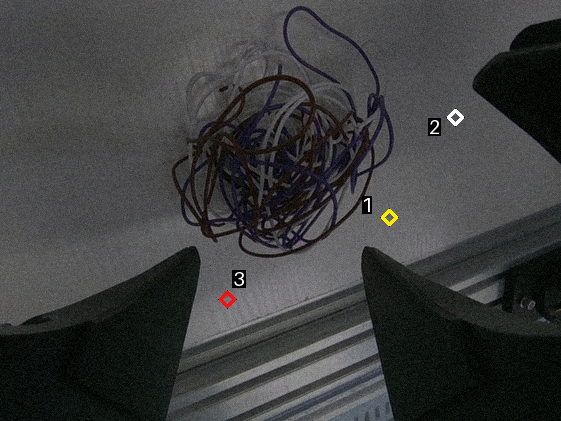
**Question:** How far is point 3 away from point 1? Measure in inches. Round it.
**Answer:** 5 inches

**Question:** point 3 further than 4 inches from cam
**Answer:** yes

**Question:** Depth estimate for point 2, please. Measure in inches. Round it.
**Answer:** 9 inches

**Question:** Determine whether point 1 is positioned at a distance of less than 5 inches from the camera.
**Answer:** no

